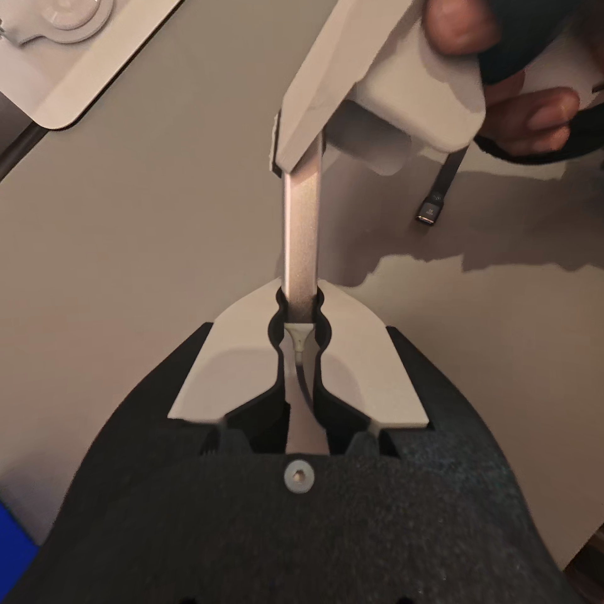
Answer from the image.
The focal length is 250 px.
**Question:** Quick one: the worktop at pixel [163, 196] or the silver hub at pixel [300, 235], which is farther out from the camera?
**Answer:** the worktop

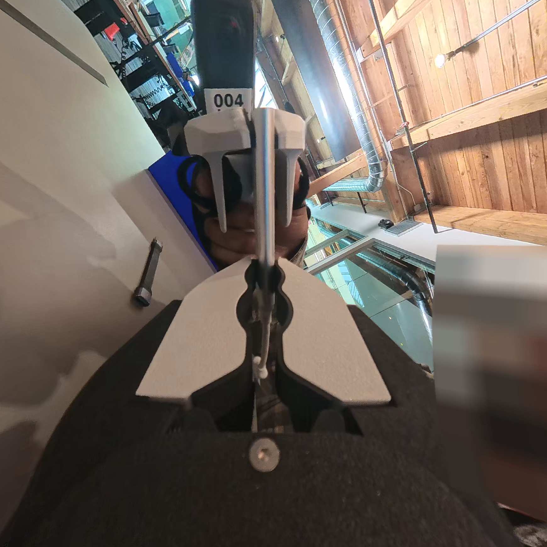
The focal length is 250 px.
**Question:** Quick one: the slim silver hub at pixel [265, 187] or the white table at pixel [46, 223], which is farther out from the camera?
**Answer:** the white table

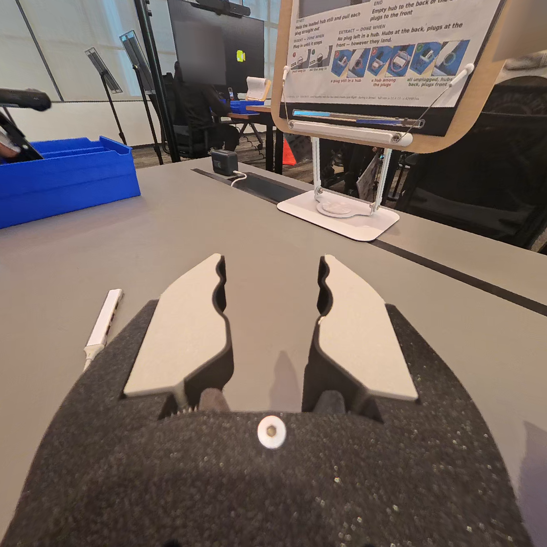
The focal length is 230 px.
**Question:** Quick one: pixel [330, 291] or the slim white USB hub at pixel [105, 319], which is farther out from the camera?
**Answer:** the slim white USB hub at pixel [105, 319]

